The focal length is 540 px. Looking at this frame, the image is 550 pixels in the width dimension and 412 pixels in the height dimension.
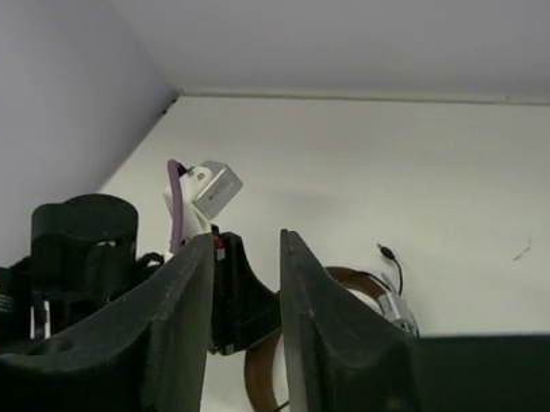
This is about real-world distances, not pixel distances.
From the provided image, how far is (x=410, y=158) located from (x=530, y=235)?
0.550 feet

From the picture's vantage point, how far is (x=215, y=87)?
0.91m

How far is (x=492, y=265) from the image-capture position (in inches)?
18.50

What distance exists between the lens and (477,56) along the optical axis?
0.58 meters

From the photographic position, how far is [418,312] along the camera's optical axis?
0.47 metres

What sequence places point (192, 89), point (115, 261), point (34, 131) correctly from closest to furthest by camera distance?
1. point (115, 261)
2. point (34, 131)
3. point (192, 89)

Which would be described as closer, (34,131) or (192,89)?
(34,131)

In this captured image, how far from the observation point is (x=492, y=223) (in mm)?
497

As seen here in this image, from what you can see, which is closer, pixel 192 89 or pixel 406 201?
pixel 406 201

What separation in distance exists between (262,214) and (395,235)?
17.8 cm

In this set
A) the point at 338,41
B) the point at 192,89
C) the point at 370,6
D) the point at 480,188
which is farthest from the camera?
the point at 192,89

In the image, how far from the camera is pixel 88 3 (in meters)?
0.87

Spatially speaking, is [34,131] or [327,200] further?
[34,131]

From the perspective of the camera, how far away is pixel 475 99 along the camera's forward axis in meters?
0.63

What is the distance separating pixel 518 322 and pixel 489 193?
0.457 feet

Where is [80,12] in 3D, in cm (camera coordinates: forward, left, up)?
(86.0, 32.3, 32.1)

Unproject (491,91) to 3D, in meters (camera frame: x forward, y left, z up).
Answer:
(0.612, -0.250, 0.133)

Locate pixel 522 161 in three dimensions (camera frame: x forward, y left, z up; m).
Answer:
(0.527, -0.244, 0.044)

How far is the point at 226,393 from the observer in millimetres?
513

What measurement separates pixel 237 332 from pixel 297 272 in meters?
0.35

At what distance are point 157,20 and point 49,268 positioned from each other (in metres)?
0.60

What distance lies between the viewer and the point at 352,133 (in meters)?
0.68

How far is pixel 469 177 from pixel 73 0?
683mm
